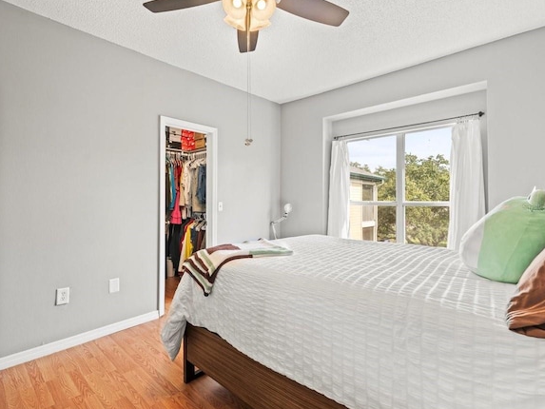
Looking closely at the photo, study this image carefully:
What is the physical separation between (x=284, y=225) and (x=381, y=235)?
1.37 meters

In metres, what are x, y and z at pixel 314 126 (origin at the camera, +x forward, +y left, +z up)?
(4.15, -0.57, 1.08)

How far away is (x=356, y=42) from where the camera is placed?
9.02ft

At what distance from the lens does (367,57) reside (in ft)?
9.97

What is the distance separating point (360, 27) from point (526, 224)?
2.05 meters

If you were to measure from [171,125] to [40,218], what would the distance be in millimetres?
1498

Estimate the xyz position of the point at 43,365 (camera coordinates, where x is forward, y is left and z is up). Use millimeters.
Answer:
(2104, 1659, -1165)

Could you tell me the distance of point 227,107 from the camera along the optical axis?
3767 millimetres

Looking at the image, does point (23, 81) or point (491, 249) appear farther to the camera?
point (23, 81)

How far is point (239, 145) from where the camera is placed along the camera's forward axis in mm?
3919

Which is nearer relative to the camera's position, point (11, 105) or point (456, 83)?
point (11, 105)

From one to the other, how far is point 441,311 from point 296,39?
251 centimetres

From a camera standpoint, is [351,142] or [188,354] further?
[351,142]

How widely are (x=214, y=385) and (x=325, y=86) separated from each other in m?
3.42

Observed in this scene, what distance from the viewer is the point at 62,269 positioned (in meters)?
2.36

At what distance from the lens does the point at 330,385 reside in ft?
3.80

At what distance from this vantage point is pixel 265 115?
14.1 feet

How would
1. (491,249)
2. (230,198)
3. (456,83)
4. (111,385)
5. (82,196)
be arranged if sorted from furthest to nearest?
(230,198) → (456,83) → (82,196) → (111,385) → (491,249)

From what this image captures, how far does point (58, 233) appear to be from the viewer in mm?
2347

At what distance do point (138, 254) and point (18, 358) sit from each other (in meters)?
1.13

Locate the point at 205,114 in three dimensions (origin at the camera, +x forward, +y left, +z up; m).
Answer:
(3.50, 0.78, 1.05)

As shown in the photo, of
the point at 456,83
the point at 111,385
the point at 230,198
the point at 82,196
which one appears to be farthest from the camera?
the point at 230,198

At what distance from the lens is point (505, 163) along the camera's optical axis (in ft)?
9.02
